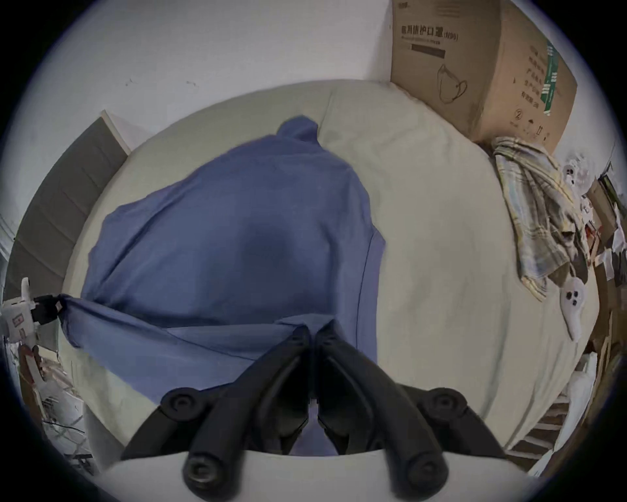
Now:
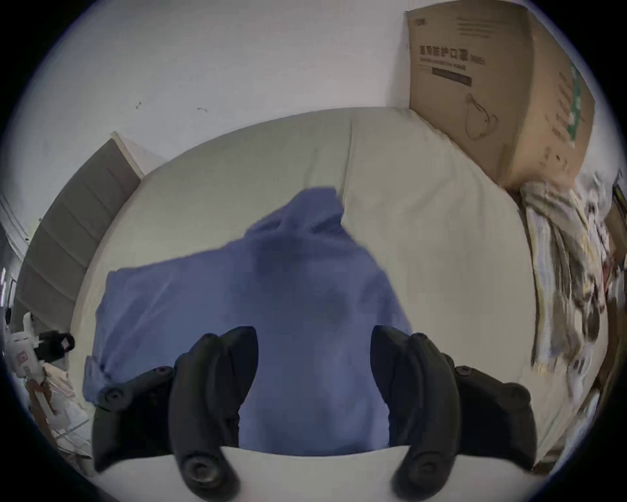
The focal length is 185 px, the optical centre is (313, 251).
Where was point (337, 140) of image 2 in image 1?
[318, 100]
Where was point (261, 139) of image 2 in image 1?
[247, 105]
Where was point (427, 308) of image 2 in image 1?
[400, 207]
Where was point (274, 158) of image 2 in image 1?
[260, 115]
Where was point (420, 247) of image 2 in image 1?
[389, 166]
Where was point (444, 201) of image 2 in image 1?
[413, 140]
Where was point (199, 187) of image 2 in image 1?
[188, 144]
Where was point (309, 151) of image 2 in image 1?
[292, 109]
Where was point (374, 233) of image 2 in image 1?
[347, 156]
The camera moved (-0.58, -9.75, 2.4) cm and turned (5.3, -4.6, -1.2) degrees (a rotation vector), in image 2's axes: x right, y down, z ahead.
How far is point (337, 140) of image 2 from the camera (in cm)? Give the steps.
Match in image 1: (318, 100)
Lens distortion: too large to triangulate
Depth by eye ≈ 42.7 cm
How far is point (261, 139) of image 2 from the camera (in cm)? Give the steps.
Match in image 1: (247, 105)
Lens distortion: too large to triangulate
Depth by eye ≈ 52.1 cm
